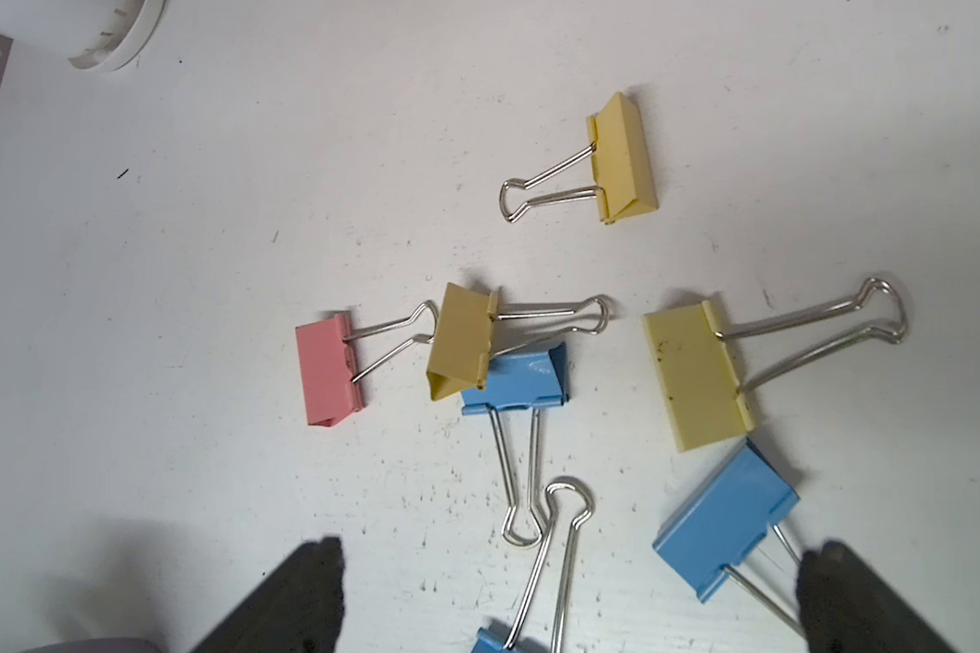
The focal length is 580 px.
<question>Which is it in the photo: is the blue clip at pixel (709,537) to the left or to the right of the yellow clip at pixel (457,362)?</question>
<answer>Right</answer>
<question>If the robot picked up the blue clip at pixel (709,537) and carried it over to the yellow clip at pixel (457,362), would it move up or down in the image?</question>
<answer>Up</answer>
